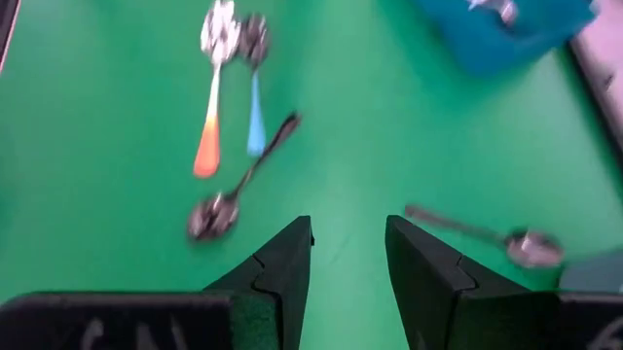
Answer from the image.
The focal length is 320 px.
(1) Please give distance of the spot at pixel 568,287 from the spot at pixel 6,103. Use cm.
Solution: 59.6 centimeters
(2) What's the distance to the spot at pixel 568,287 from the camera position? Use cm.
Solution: 32.0 centimeters
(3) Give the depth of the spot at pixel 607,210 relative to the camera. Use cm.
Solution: 39.3 centimeters
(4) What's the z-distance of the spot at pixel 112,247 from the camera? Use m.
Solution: 0.283 meters
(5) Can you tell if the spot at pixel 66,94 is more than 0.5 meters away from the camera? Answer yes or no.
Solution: no
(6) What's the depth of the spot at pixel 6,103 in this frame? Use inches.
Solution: 12.4 inches
